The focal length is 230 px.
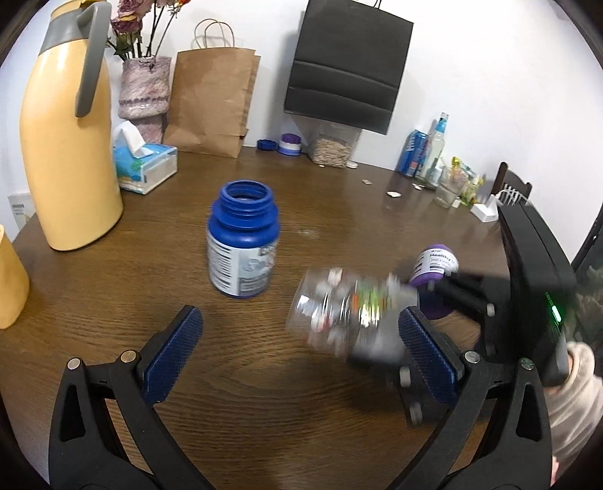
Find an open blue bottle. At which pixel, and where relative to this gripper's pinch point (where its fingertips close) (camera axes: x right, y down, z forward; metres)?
(243, 241), offset (-0.042, -0.034, 0.040)

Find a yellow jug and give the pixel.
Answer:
[68,143]

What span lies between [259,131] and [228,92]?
0.540 ft

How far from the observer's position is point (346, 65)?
38.7 centimetres

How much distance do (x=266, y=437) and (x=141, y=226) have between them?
10.95 inches

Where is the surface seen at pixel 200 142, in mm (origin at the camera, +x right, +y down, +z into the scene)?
(-230, -226, 468)

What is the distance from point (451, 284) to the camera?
174mm

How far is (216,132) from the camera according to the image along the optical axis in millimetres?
461

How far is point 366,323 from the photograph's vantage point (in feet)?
0.491

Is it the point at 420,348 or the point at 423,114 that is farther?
the point at 423,114

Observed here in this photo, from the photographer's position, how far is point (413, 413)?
0.142 m

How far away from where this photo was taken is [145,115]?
14.78 inches

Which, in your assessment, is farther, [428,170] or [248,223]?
[428,170]

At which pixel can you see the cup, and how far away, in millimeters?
(351, 313), 155 millimeters

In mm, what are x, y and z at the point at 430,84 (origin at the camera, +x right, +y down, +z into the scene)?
(418, -497, 529)

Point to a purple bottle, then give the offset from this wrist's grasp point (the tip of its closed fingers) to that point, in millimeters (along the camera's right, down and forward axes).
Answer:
(435, 268), offset (145, -5, 85)

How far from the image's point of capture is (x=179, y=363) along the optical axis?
78 millimetres

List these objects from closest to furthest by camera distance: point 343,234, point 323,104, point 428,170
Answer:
1. point 343,234
2. point 323,104
3. point 428,170

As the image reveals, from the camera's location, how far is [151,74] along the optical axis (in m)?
0.322

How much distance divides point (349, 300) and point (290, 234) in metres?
0.168

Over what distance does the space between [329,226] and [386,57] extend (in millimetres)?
417
